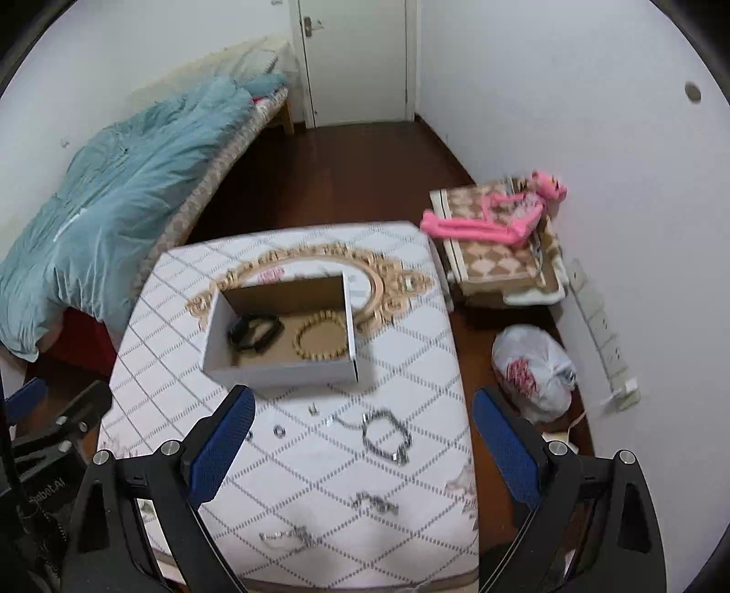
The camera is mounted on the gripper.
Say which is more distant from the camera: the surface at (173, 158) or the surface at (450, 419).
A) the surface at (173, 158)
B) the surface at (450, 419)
A
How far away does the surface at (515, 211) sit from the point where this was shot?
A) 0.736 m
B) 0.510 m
A
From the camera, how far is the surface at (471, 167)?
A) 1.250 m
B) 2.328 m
A
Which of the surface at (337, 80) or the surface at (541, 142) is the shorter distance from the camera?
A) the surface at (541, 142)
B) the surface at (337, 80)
A
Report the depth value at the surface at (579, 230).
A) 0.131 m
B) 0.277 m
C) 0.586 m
C
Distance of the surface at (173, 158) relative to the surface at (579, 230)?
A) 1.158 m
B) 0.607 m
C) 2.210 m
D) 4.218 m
A
